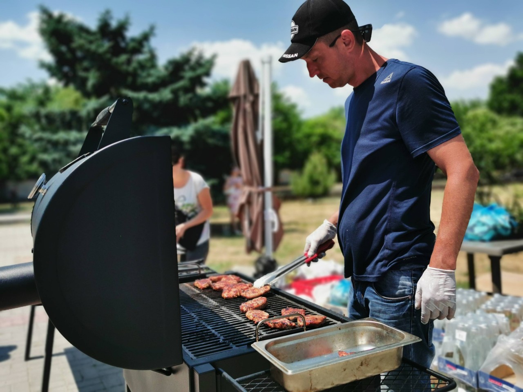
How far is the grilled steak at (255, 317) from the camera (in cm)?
183.3
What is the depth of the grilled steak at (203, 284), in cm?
245.1
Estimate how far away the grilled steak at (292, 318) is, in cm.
191.1
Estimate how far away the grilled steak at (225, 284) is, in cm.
239.3
